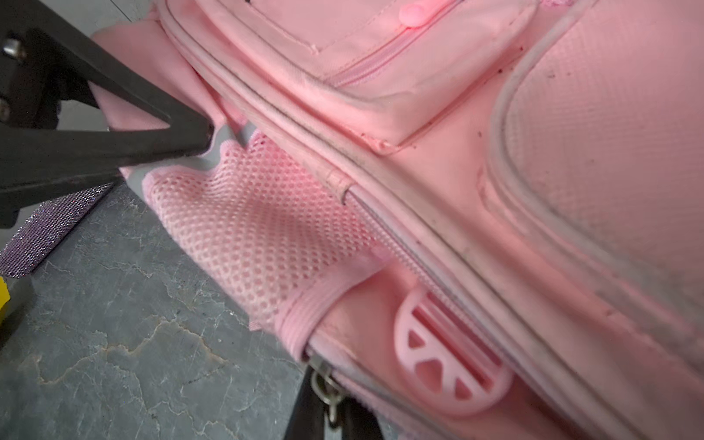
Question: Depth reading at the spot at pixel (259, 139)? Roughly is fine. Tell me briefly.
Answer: Roughly 12cm.

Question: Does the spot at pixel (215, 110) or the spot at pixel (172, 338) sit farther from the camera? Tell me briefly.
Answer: I think the spot at pixel (172, 338).

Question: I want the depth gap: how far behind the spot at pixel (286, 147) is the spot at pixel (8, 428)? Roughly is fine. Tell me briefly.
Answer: Roughly 15cm farther from the camera.

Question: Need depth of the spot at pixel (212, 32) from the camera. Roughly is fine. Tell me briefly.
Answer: Depth: 13cm.

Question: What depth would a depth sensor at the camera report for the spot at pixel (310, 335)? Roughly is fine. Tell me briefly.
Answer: Around 8cm.

